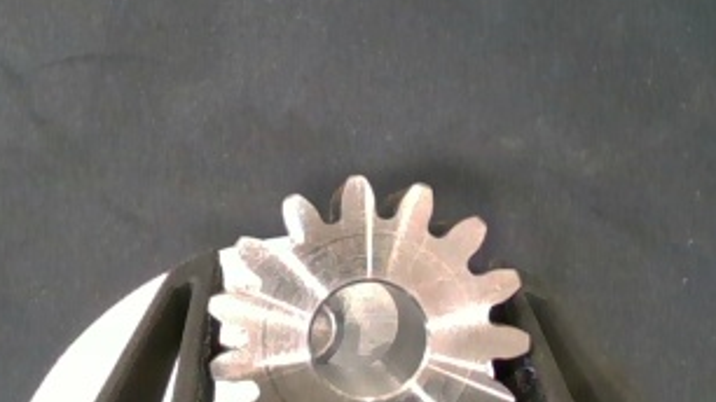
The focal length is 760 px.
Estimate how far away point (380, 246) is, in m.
0.10
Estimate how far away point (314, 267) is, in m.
0.10
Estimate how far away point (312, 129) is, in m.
0.15
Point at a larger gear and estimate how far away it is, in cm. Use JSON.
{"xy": [363, 340], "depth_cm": 10.2}
